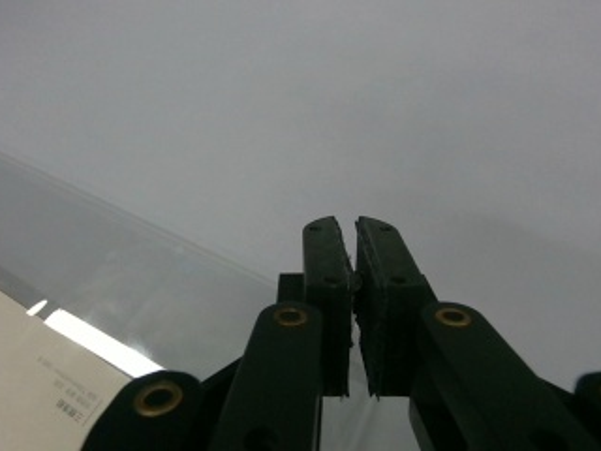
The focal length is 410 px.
[request] Estimate how far from the lens the spot at pixel (564,373) is. Say it as you would aloud.
[reply] Five inches
[request] the spot at pixel (261,288) or the spot at pixel (479,79) nearer to camera
[reply] The spot at pixel (261,288)
[request] The spot at pixel (169,331) — depth? Say it as you would aloud.
[reply] Six inches
[request] The spot at pixel (513,202) further away than the spot at pixel (333,79)? (Y/N)
[reply] N
[request] Find the distance between the spot at pixel (158,170) and the camera. Say it as you would aloud.
[reply] Seven inches
